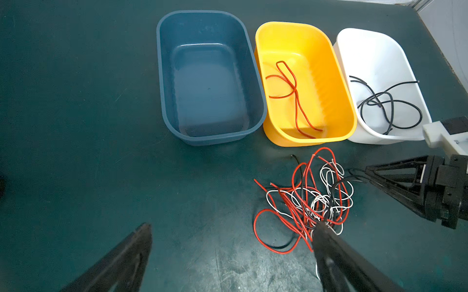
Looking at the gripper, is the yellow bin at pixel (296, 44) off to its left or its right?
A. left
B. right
B
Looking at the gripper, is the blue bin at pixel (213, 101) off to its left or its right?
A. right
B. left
B
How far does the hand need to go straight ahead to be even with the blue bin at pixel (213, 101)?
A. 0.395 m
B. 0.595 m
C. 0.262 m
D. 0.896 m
C
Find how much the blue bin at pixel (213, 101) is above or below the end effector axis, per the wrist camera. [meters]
0.007 m up
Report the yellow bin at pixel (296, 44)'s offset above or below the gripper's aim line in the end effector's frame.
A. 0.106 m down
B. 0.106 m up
B
